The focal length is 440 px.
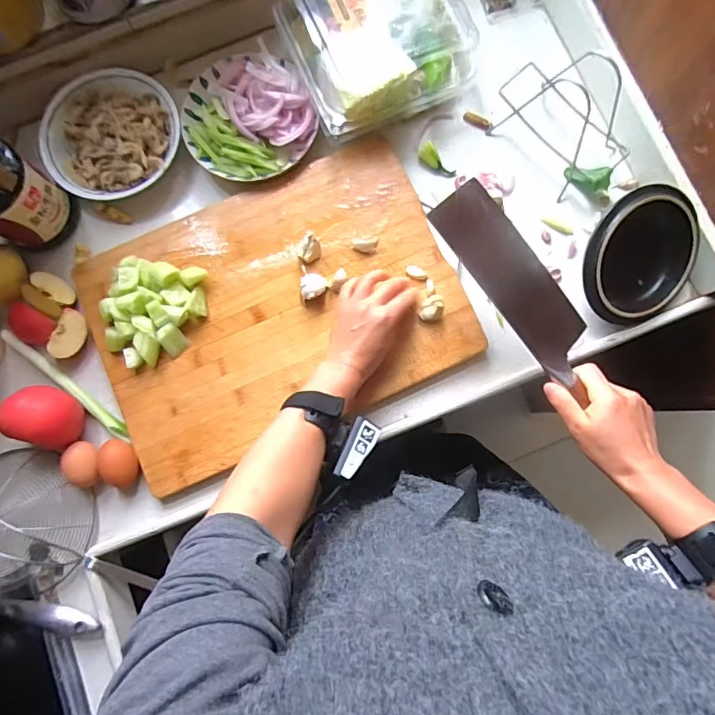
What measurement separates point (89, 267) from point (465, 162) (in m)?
0.502

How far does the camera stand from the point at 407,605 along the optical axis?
0.227 metres

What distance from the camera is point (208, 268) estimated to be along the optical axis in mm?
552

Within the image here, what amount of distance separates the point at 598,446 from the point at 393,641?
1.010ft

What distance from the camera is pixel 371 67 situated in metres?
0.518

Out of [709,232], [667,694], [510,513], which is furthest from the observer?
[709,232]

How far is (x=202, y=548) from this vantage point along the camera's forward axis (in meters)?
0.293

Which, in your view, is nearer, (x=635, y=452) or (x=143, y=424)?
(x=635, y=452)

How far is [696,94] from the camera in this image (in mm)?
473

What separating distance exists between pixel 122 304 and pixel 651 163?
661mm

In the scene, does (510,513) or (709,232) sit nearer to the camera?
(510,513)

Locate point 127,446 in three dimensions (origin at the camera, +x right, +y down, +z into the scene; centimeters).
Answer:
(-27.4, 10.6, 52.8)

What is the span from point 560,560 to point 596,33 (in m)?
0.626

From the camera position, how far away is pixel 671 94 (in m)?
0.499

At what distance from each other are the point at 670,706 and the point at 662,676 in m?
0.011

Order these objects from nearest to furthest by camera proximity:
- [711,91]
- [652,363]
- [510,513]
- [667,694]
1. [667,694]
2. [510,513]
3. [711,91]
4. [652,363]

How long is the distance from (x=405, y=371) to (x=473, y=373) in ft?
0.287

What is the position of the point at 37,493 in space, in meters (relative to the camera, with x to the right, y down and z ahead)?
(-0.373, 0.159, 0.516)

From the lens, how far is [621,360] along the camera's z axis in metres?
0.669

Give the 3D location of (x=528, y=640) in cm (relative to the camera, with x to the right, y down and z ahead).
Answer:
(7.9, 13.1, 20.5)

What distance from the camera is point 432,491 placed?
458 millimetres

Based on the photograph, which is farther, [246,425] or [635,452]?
[246,425]

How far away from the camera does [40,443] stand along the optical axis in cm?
49.0
